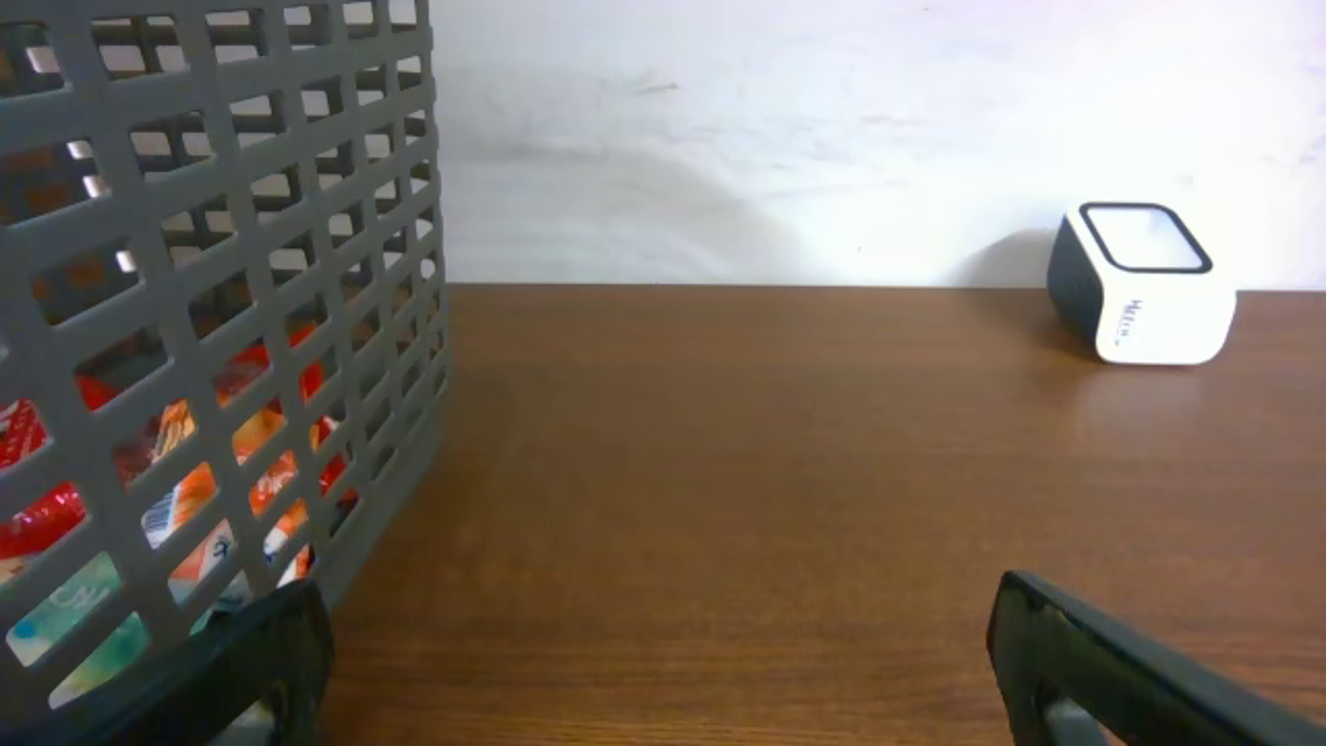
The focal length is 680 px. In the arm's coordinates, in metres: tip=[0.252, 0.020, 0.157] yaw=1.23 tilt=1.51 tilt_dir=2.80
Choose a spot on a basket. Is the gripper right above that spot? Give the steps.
Basket: at (222, 177)
Spot straight below the gripper: below the image
Gap right in the image ≈ -0.127 m
Gap up in the image ≈ 0.128 m
Image right, in the arm's axes = (cos(yaw), sin(yaw)) = (cos(1.23), sin(1.23)) = (0.334, 0.942)
Image up, in the arm's axes = (-sin(yaw), cos(yaw)) = (-0.942, 0.334)
Move = gap right * image right + gap up * image up = -0.127 * (0.334, 0.942) + 0.128 * (-0.942, 0.334) = (-0.163, -0.077) m
Target = tip + move = (0.252, 0.020) + (-0.163, -0.077) = (0.089, -0.057) m
Length of the move = sqrt((-0.163)^2 + (-0.077)^2) = 0.180 m
Lined up (within 0.02 m)? 0.180 >= 0.02, so no
